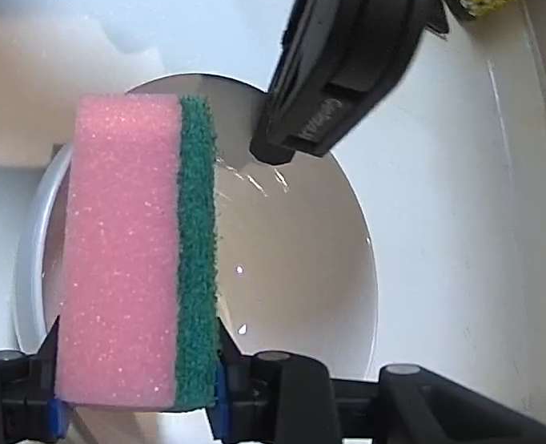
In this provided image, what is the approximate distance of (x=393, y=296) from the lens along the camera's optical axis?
0.39 meters

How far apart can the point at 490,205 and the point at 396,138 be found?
15.2 centimetres

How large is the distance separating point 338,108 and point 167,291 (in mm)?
86

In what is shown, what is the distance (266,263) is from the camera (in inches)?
10.80

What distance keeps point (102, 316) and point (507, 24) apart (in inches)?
23.59

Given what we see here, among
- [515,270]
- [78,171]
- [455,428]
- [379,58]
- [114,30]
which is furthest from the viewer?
[515,270]

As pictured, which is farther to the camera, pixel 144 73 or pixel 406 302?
pixel 406 302

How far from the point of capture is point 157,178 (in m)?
0.11

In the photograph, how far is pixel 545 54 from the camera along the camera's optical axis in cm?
56.1

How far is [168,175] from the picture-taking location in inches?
4.19

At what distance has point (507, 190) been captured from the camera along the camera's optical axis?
561 mm

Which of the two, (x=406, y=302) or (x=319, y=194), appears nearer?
(x=319, y=194)

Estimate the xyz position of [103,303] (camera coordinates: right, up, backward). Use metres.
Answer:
(-0.028, -0.014, -0.098)

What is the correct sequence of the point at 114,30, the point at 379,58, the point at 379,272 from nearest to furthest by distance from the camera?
the point at 379,58 → the point at 114,30 → the point at 379,272

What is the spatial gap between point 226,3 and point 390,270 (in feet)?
0.65

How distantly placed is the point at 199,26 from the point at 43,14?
0.309 feet

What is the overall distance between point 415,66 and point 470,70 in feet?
0.37

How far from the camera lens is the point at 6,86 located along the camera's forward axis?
23.2 centimetres

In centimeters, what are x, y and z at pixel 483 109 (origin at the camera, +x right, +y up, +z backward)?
(21.2, 10.5, -56.2)

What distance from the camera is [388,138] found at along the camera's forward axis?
16.73 inches

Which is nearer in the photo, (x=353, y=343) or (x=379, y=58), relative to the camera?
(x=379, y=58)

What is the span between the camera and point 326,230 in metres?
0.27

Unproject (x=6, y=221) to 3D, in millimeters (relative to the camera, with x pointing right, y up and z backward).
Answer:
(-105, -1, -222)
